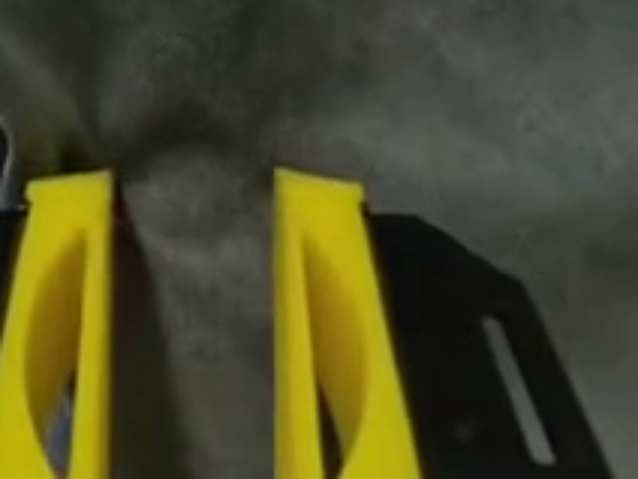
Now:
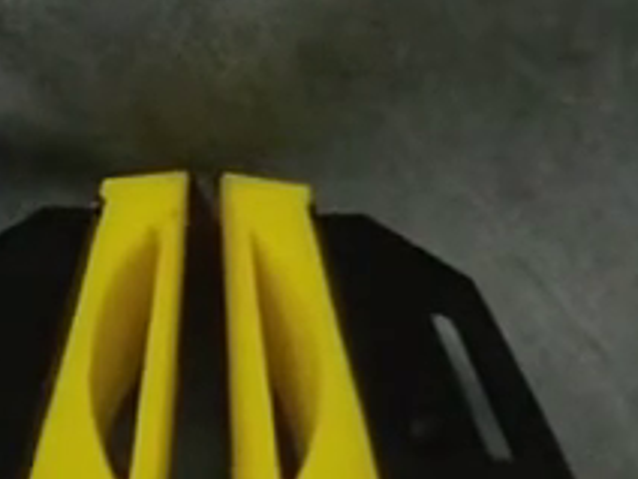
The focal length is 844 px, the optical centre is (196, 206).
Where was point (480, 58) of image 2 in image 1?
out of view
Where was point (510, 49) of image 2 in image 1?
out of view
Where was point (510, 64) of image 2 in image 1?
out of view
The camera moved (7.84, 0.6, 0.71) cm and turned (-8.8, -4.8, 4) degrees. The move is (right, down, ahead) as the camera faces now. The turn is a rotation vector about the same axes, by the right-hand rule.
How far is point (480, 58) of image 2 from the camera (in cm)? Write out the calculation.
In image 1: out of view, so can't triangulate
Depth ≈ 18.3 cm
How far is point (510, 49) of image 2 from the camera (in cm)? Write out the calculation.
In image 1: out of view, so can't triangulate
Depth ≈ 18.4 cm
